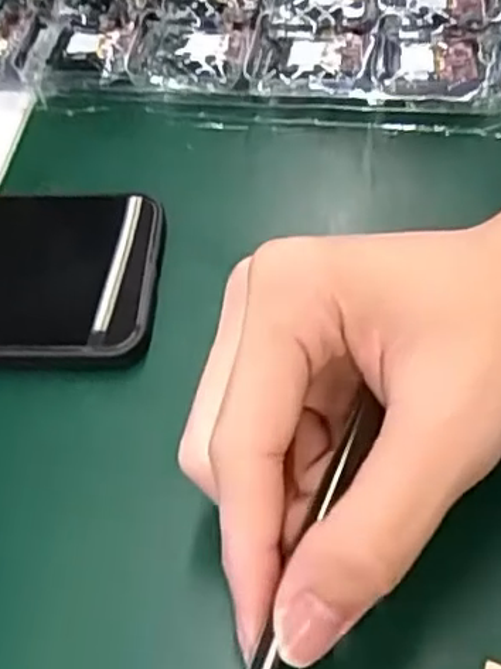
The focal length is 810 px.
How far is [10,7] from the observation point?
1.284 feet

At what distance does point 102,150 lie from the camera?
0.36 meters

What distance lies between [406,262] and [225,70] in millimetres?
170

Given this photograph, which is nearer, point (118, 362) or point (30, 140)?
point (118, 362)

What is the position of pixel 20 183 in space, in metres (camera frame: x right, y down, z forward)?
(-0.104, -0.069, 0.361)

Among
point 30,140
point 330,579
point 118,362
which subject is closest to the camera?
point 330,579

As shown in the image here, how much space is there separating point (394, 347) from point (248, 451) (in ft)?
0.15

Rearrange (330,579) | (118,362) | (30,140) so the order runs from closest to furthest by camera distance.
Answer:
(330,579), (118,362), (30,140)

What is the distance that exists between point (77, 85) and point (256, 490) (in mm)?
235

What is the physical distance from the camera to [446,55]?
347 millimetres

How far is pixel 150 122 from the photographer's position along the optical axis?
35.1 centimetres

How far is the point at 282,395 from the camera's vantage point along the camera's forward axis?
204 millimetres

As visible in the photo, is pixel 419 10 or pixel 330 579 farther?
pixel 419 10

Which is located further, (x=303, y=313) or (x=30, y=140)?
(x=30, y=140)

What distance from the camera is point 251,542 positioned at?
20.4 centimetres

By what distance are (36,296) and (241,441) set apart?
127 mm

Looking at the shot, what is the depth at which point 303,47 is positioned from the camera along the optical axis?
36.0 centimetres

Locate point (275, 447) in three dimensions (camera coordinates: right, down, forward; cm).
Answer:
(0.6, 2.7, 20.4)

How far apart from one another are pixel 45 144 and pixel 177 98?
65 millimetres

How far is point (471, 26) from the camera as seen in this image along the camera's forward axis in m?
0.35

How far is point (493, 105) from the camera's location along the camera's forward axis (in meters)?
0.34

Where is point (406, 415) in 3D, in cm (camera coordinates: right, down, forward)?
(3.8, 1.9, 19.9)
